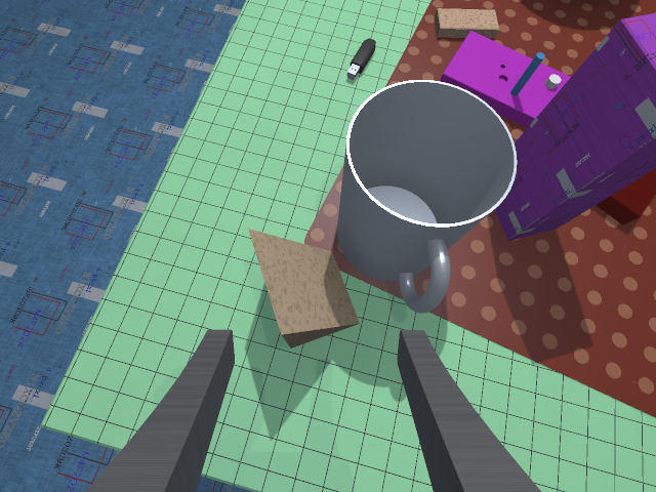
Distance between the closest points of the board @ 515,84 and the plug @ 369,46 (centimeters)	7.1
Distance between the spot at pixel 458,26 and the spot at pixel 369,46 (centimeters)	9.5
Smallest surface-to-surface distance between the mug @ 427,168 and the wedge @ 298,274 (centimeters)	0.8
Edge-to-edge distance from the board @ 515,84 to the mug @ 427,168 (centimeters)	11.8
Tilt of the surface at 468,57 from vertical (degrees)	90
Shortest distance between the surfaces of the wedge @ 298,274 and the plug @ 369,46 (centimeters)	17.4
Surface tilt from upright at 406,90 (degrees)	1
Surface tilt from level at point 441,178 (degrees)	89
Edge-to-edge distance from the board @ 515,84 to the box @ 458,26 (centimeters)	0.4
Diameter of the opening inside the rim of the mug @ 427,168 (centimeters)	8.7
